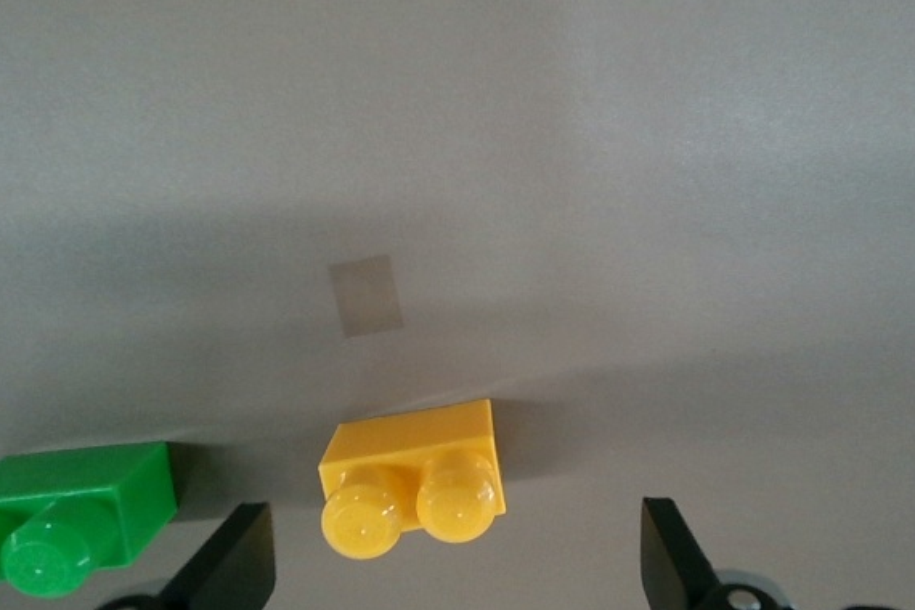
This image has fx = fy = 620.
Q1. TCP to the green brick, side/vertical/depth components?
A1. left by 137 mm; down by 23 mm; forward by 44 mm

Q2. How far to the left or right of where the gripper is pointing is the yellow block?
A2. left by 26 mm

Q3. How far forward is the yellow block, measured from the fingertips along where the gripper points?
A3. 59 mm

